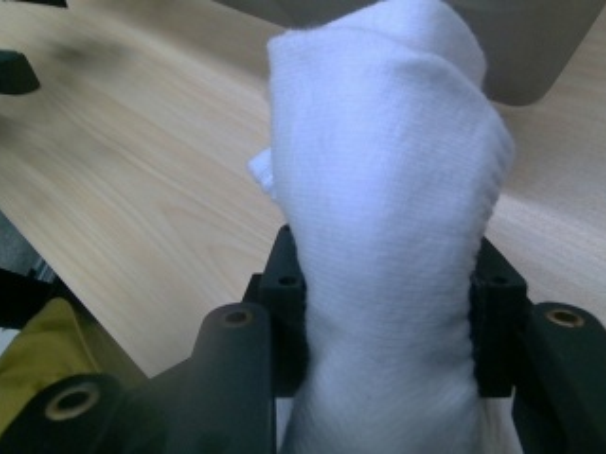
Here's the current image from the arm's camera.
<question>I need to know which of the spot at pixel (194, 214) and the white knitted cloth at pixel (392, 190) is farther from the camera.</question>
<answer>The spot at pixel (194, 214).</answer>
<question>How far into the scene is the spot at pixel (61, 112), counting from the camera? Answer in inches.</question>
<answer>Approximately 11.7 inches.</answer>
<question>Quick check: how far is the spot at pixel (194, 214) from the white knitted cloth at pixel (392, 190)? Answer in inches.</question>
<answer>Approximately 6.6 inches.</answer>
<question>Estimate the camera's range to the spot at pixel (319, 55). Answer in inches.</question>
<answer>Approximately 2.8 inches.</answer>
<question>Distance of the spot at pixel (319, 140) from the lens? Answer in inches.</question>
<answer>Approximately 2.8 inches.</answer>
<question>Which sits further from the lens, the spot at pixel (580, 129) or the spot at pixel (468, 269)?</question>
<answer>The spot at pixel (580, 129).</answer>
